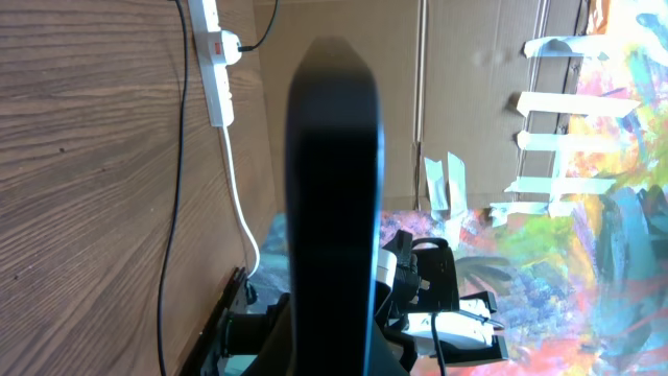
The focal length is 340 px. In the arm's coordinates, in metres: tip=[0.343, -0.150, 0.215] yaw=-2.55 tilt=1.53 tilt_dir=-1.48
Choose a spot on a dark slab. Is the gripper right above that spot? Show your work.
Dark slab: at (334, 179)
Where the gripper would land: left of the image
Gap right in the image ≈ -0.058 m, after correcting for the viewing angle (in raw pixels, the point is right of the landing spot)
Gap up in the image ≈ 0.002 m
Image right, in the arm's axes = (cos(yaw), sin(yaw)) = (cos(-2.55), sin(-2.55)) = (-0.830, -0.558)
Image up, in the arm's axes = (-sin(yaw), cos(yaw)) = (0.558, -0.830)
Move = gap right · image right + gap up · image up = -0.058 · (-0.830, -0.558) + 0.002 · (0.558, -0.830) = (0.049, 0.031) m
Goal = tip + move = (0.343, -0.150) + (0.049, 0.031) = (0.392, -0.119) m
Distance to move = √(0.049² + 0.031²) = 0.058 m
Lined up (within 0.02 m)? 0.058 ≥ 0.02, so no
